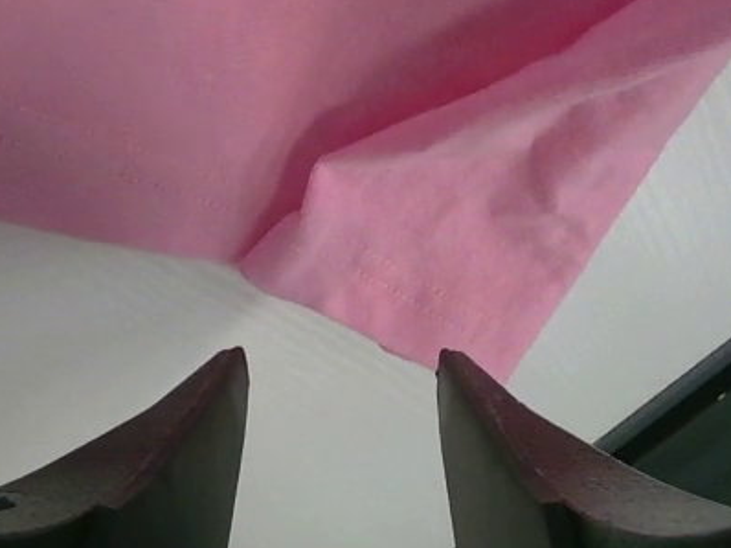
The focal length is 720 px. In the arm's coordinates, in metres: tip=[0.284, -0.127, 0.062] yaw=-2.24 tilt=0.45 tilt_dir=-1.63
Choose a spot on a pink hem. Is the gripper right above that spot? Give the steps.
Pink hem: at (399, 273)
Spot straight below the gripper: (265, 263)
Error right in the image ≈ 0.039 m
Error up in the image ≈ -0.012 m
Image right, in the arm's axes = (cos(yaw), sin(yaw)) = (cos(-2.24), sin(-2.24)) = (-0.620, -0.784)
Image up, in the arm's axes = (-sin(yaw), cos(yaw)) = (0.784, -0.620)
Move = error right * image right + error up * image up = 0.039 * (-0.620, -0.784) + (-0.012) * (0.784, -0.620) = (-0.034, -0.023) m
Target = tip + move = (0.284, -0.127) + (-0.034, -0.023) = (0.250, -0.150) m
Distance to move = sqrt((-0.034)^2 + (-0.023)^2) = 0.041 m
Lined up (within 0.02 m)? 0.041 >= 0.02, so no
